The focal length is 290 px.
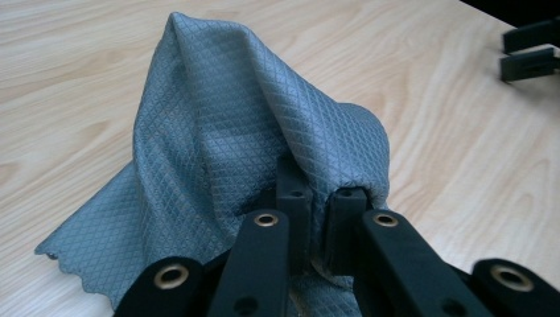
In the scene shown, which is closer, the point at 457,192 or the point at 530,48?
the point at 457,192

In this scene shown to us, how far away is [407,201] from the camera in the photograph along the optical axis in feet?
0.59

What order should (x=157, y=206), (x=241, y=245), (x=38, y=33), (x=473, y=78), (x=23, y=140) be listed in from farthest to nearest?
(x=473, y=78), (x=38, y=33), (x=23, y=140), (x=157, y=206), (x=241, y=245)

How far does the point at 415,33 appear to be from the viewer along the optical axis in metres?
0.32

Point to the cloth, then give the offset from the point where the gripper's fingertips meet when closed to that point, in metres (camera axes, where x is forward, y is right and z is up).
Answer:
(231, 124), offset (-0.014, -0.026, 0.019)

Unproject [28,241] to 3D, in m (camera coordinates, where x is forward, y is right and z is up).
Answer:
(0.134, -0.119, -0.039)

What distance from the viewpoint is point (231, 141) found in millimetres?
99

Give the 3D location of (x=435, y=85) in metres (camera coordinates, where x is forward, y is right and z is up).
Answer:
(0.264, 0.143, 0.068)

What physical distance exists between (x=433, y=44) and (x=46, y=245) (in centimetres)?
36.4

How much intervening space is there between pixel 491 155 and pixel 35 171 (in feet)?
1.00

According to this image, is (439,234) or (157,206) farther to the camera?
(439,234)

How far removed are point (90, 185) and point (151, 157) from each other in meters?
0.06

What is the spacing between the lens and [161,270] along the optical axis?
58 mm

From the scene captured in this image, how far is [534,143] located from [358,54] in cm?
16.6

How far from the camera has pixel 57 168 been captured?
158 mm

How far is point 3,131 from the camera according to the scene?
0.545 feet

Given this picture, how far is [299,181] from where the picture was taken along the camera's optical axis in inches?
3.31

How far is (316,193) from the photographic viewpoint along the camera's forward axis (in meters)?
0.08
